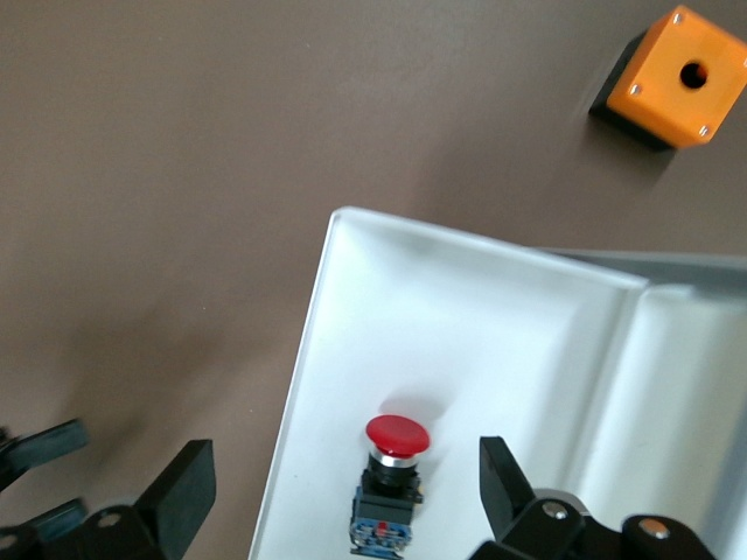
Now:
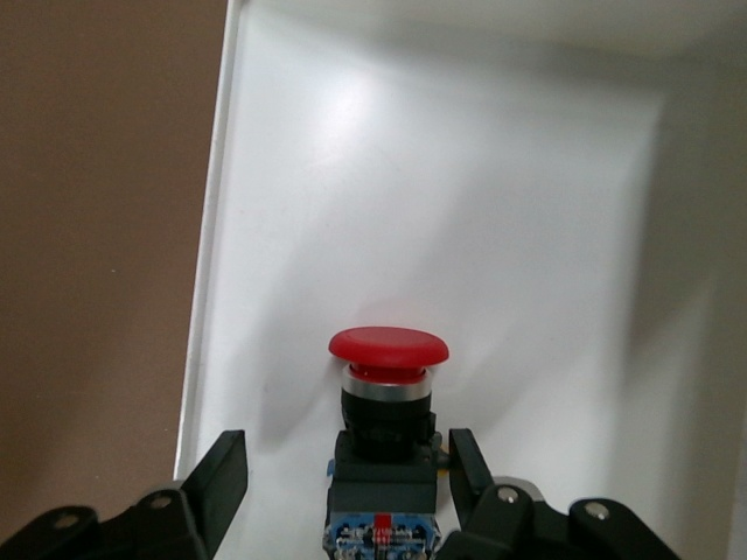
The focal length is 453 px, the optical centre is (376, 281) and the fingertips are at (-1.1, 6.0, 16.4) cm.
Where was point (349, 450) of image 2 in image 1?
[369, 484]
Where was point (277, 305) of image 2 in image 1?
[336, 396]
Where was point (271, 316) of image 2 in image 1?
[331, 402]
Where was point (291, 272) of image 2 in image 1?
[346, 379]
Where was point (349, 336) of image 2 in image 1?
[376, 426]
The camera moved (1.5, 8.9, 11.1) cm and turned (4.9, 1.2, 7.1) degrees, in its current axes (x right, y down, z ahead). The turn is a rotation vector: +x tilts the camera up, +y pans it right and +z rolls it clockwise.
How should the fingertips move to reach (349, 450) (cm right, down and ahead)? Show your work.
Match in image 1: (369, 484)
Lens distortion: small
Corrected for the turn = (369, 484) rotated by (-4.9, -1.2, -7.1) degrees = (388, 532)
Parallax in y = 532 - 450 = 82 px
Pixels from centre = 532 - 281 = 251 px
Depth = (focal length · move down - pixels from centre · move ahead) / parallax = (453 · 8.9 - 251 · 11.1) / 82 = (4031.7 - 2786.1) / 82 = 1245.6 / 82 = 15.2 cm
Right of the camera = (x - centre x) · depth / focal length = (349 - 376) · 15.2 / 453 = -0.9 cm
Down from the camera = (y - centre y) · depth / focal length = (450 - 281) · 15.2 / 453 = 5.7 cm
From the fingertips = (right, down, depth) - fingertips = (-0.9, 5.7, 15.2) - (-1.1, 6.0, 16.4) = (0.2, -0.3, -1.2) cm
Would the fingertips close on that exact spot? yes
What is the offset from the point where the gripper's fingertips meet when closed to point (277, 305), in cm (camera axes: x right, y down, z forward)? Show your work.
Match in image 1: (336, 396)
Lens distortion: small
Corrected for the turn = (336, 396) rotated by (-4.9, -1.2, -7.1) degrees = (343, 443)
Parallax in y = 443 - 305 = 138 px
Pixels from centre = 443 - 281 = 162 px
Depth = (focal length · move down - pixels from centre · move ahead) / parallax = (453 · 8.9 - 162 · 11.1) / 138 = (4031.7 - 1798.2) / 138 = 2233.5 / 138 = 16.2 cm
Right of the camera = (x - centre x) · depth / focal length = (277 - 376) · 16.2 / 453 = -3.5 cm
Down from the camera = (y - centre y) · depth / focal length = (305 - 281) · 16.2 / 453 = 0.9 cm
From the fingertips = (right, down, depth) - fingertips = (-3.5, 0.9, 16.2) - (-1.1, 6.0, 16.4) = (-2.4, -5.1, -0.2) cm
Would the fingertips close on that exact spot? no
